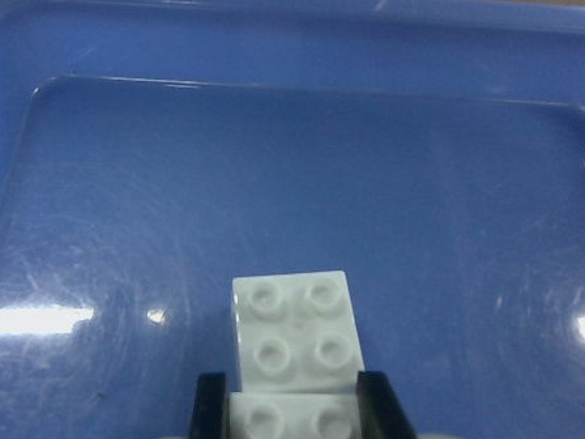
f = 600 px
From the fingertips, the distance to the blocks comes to 2.3cm.
